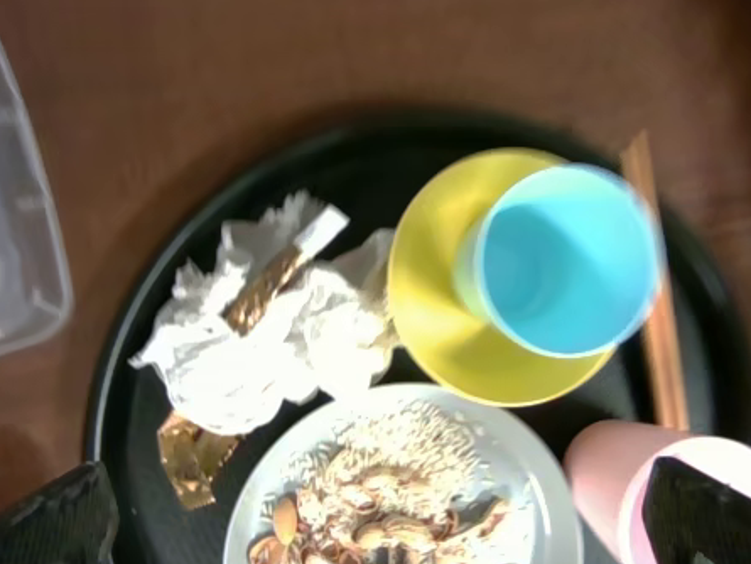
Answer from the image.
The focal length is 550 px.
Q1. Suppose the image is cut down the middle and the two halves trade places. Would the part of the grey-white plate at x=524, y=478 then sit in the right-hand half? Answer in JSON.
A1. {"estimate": "no"}

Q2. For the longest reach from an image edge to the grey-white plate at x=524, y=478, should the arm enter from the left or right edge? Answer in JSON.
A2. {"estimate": "left"}

